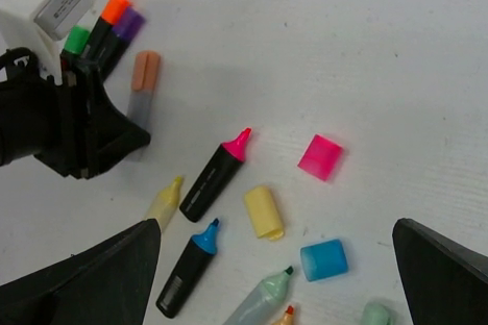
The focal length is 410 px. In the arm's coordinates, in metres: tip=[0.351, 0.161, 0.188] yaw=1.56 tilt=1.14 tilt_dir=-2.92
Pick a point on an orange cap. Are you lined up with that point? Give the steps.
Orange cap: at (117, 4)
Going straight down, the gripper lands at: (382, 230)
Error right in the picture ≈ -0.278 m
Error up in the picture ≈ 0.254 m
Picture right, in the arm's axes = (cos(yaw), sin(yaw)) = (cos(1.56), sin(1.56)) = (0.011, 1.000)
Picture up, in the arm's axes = (-sin(yaw), cos(yaw)) = (-1.000, 0.011)
Move = error right · picture right + error up · picture up = -0.278 · (0.011, 1.000) + 0.254 · (-1.000, 0.011) = (-0.257, -0.275) m
New position = tip + move = (0.351, 0.161) + (-0.257, -0.275) = (0.094, -0.114) m
Distance to move = √((-0.257)² + (-0.275)²) = 0.376 m
Lined up (within 0.02 m)? 0.376 ≥ 0.02, so no
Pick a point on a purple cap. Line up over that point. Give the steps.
Purple cap: at (130, 21)
Going straight down, the gripper lands at: (382, 230)
Error right in the picture ≈ -0.254 m
Error up in the picture ≈ 0.227 m
Picture right, in the arm's axes = (cos(yaw), sin(yaw)) = (cos(1.56), sin(1.56)) = (0.011, 1.000)
Picture up, in the arm's axes = (-sin(yaw), cos(yaw)) = (-1.000, 0.011)
Move = error right · picture right + error up · picture up = -0.254 · (0.011, 1.000) + 0.227 · (-1.000, 0.011) = (-0.230, -0.252) m
New position = tip + move = (0.351, 0.161) + (-0.230, -0.252) = (0.121, -0.091) m
Distance to move = √((-0.230)² + (-0.252)²) = 0.341 m
Lined up before the move (within 0.02 m)? 0.341 ≥ 0.02, so no
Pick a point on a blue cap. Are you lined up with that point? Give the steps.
Blue cap: at (323, 259)
Going straight down, the gripper lands at: (382, 230)
Error right in the picture ≈ -0.042 m
Error up in the picture ≈ -0.021 m
Picture right, in the arm's axes = (cos(yaw), sin(yaw)) = (cos(1.56), sin(1.56)) = (0.011, 1.000)
Picture up, in the arm's axes = (-sin(yaw), cos(yaw)) = (-1.000, 0.011)
Move = error right · picture right + error up · picture up = -0.042 · (0.011, 1.000) + (-0.021) · (-1.000, 0.011) = (0.021, -0.042) m
New position = tip + move = (0.351, 0.161) + (0.021, -0.042) = (0.372, 0.119) m
Distance to move = √(0.021² + (-0.042)²) = 0.047 m
Lined up (within 0.02 m)? 0.047 ≥ 0.02, so no
